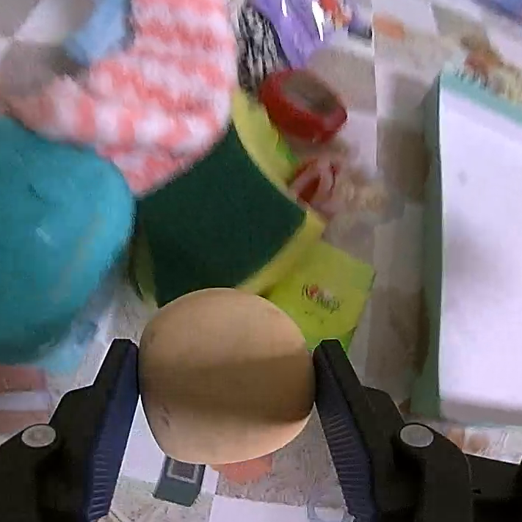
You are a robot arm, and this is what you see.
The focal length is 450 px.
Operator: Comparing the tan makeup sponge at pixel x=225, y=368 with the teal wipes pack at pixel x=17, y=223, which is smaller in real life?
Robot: The tan makeup sponge.
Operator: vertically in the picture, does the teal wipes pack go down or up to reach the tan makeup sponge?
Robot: Down.
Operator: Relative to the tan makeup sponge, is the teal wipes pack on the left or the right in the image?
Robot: Left.
